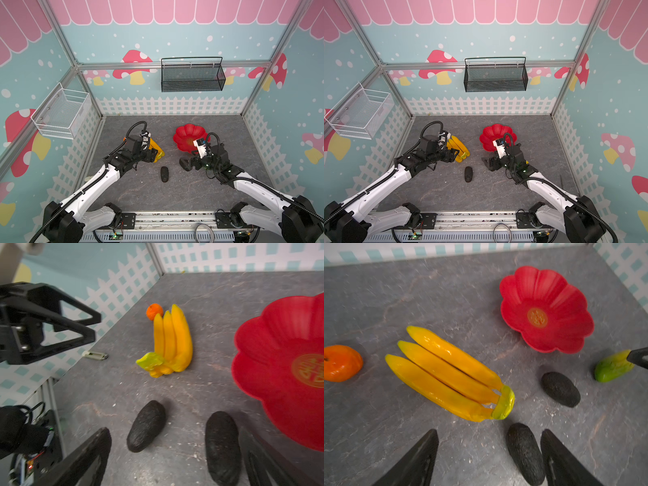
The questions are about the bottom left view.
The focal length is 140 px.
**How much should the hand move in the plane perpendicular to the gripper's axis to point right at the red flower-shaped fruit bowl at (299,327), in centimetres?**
24.6 cm right, then 2.0 cm up

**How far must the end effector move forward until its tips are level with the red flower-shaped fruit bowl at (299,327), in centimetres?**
Around 19.9 cm

